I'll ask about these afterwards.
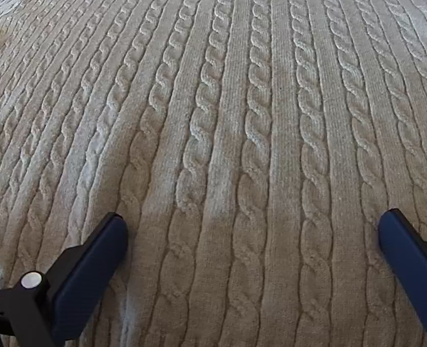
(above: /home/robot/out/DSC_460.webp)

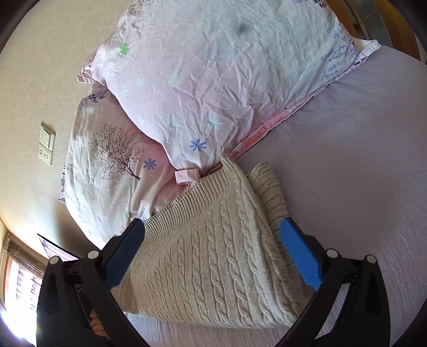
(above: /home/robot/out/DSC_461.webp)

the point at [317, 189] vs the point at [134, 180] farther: the point at [134, 180]
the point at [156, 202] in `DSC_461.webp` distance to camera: 13 inches
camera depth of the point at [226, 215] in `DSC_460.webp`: 5 inches
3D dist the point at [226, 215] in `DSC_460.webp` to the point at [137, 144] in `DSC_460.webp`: 2 inches
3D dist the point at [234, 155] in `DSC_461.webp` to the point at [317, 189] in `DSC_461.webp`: 6 inches
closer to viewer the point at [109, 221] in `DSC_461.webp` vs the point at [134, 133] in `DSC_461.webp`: the point at [134, 133] in `DSC_461.webp`
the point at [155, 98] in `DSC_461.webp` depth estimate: 8 inches
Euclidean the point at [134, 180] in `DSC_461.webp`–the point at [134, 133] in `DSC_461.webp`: 4 inches
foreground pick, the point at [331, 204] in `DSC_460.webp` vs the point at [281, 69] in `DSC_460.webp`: the point at [331, 204] in `DSC_460.webp`
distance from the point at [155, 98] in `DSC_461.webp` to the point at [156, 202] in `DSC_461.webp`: 8 inches
